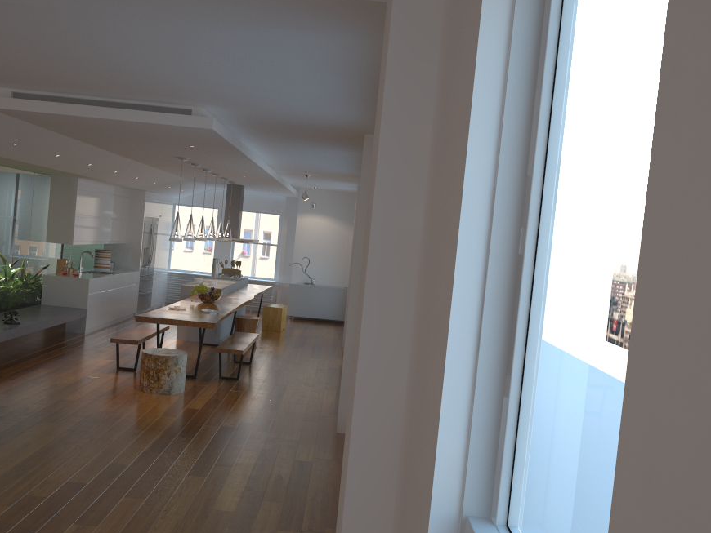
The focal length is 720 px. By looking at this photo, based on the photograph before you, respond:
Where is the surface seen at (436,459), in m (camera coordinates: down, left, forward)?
(0.32, -0.13, 1.19)

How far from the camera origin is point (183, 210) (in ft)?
51.7

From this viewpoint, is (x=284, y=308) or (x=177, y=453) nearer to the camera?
(x=177, y=453)

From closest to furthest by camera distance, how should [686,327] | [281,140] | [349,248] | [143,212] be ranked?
[686,327] < [281,140] < [143,212] < [349,248]

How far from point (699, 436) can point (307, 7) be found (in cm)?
264

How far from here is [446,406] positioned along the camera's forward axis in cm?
118

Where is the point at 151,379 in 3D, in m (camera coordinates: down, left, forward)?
(1.16, 2.07, 7.36)

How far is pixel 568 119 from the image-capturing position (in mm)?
1027

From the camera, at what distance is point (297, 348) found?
11095 mm

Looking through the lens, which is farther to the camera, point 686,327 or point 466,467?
point 466,467

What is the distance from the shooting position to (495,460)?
3.87ft

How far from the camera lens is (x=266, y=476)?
206 inches

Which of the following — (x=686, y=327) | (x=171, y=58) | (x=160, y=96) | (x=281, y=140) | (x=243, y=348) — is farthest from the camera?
(x=243, y=348)

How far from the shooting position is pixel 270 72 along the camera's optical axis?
429 cm

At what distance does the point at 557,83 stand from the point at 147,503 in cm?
418

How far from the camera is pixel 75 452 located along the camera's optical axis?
5.35 metres

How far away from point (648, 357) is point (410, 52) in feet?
4.85

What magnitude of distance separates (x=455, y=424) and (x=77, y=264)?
1171 cm

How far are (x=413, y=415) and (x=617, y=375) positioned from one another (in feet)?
2.79

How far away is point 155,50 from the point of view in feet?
13.2

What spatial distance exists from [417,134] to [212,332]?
945 centimetres

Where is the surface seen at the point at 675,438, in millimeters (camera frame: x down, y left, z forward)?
(88, -163, 369)

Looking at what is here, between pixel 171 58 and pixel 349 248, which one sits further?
pixel 349 248
